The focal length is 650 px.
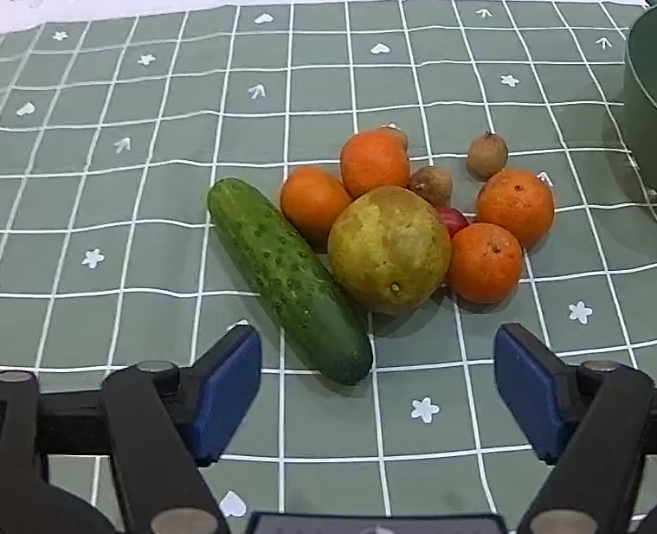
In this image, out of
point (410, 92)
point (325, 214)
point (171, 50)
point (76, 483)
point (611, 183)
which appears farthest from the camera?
point (171, 50)

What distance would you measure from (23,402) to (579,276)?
33.2 cm

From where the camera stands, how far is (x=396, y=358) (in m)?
0.335

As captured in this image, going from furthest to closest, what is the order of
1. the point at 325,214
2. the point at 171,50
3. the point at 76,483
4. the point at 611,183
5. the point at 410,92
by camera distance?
the point at 171,50 > the point at 410,92 > the point at 611,183 > the point at 325,214 > the point at 76,483

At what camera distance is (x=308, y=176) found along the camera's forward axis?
36.3cm

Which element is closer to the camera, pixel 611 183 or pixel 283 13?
pixel 611 183

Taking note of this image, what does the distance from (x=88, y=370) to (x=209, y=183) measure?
0.478 ft

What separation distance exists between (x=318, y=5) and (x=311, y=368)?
1.113 ft

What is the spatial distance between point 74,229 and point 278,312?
0.159 m

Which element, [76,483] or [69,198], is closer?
[76,483]

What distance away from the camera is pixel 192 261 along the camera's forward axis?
37.5 centimetres

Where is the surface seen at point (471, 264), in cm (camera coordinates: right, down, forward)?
(7.4, -0.1, 33.0)

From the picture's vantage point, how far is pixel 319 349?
1.027ft

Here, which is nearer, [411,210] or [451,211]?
[411,210]

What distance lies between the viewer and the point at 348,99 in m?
0.452

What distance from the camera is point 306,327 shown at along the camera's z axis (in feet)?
1.037

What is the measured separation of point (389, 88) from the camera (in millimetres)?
459

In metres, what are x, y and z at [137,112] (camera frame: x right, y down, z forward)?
(-0.144, -0.112, 0.456)

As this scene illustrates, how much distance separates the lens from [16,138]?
0.445 m

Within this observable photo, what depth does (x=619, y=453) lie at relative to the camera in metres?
0.074

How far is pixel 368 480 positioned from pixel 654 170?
249 mm

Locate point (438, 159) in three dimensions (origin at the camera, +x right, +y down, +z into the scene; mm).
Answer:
(72, -70, 414)

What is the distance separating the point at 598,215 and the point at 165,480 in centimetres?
36.4
